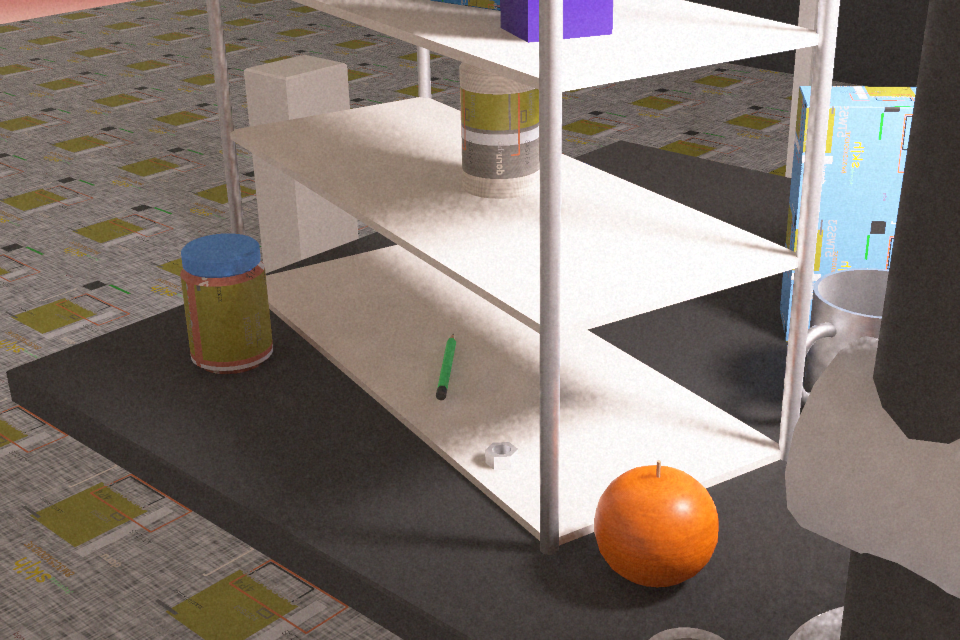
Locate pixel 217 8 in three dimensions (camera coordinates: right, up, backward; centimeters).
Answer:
(-21.7, 25.7, -103.7)

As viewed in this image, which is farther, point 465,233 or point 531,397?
point 531,397

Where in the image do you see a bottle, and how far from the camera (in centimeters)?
[498, 135], 88.7 centimeters

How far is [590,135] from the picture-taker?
366.5cm

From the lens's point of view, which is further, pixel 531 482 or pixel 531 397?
pixel 531 397

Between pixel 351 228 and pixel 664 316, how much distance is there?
150.5cm

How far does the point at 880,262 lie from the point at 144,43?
4.419 meters

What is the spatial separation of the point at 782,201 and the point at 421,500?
668 mm

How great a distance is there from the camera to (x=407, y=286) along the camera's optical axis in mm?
1124

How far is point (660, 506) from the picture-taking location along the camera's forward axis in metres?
0.696

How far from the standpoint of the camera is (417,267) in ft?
3.819

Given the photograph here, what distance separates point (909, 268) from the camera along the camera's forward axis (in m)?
0.505

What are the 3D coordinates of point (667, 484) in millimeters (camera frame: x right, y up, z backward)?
(106, -93, -707)

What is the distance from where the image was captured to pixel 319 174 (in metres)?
0.968

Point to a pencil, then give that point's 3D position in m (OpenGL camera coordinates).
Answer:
[446,368], at (-0.026, -0.037, -0.958)

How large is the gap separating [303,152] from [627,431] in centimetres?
35.7

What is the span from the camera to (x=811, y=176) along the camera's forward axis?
767mm

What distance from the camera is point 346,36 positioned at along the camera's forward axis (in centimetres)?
498.8
